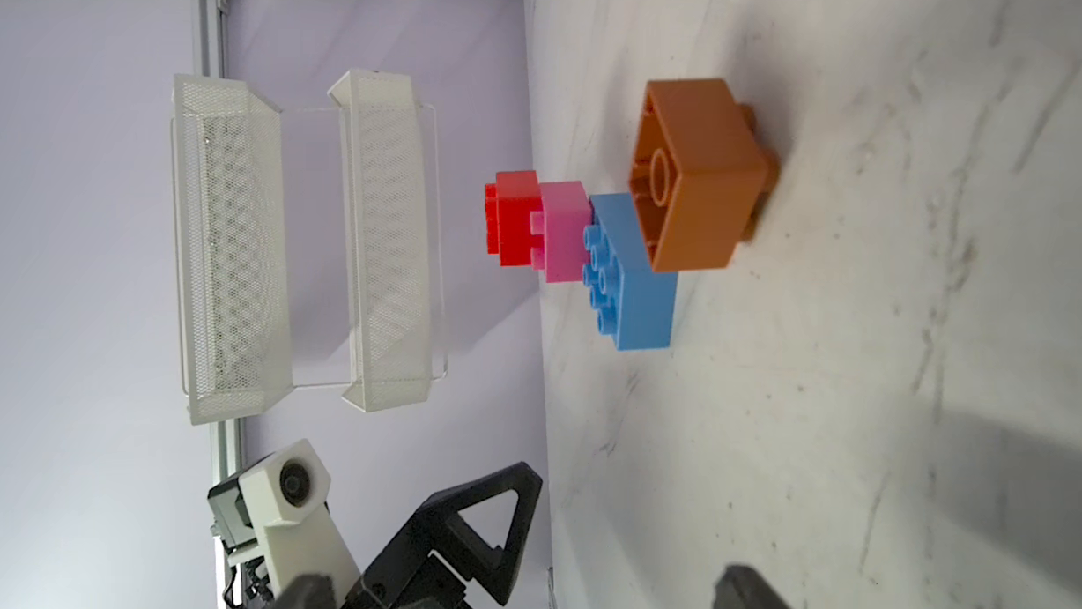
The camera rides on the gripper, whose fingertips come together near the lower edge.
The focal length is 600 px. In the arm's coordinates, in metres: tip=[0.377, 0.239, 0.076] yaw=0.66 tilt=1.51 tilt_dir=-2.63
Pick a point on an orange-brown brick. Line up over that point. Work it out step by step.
Orange-brown brick: at (700, 178)
Spot straight below the gripper: (901, 586)
Gap right in the image ≈ -0.048 m
Gap up in the image ≈ 0.055 m
Image right, in the arm's axes = (cos(yaw), sin(yaw)) = (cos(0.66), sin(0.66)) = (0.790, 0.613)
Image up, in the arm's axes = (-sin(yaw), cos(yaw)) = (-0.613, 0.790)
Move = gap right · image right + gap up · image up = -0.048 · (0.790, 0.613) + 0.055 · (-0.613, 0.790) = (-0.072, 0.014) m
Goal = tip + move = (0.377, 0.239) + (-0.072, 0.014) = (0.305, 0.253) m
Distance to move = √((-0.072)² + 0.014²) = 0.073 m
Lined up to begin with (within 0.02 m)? 0.073 ≥ 0.02, so no
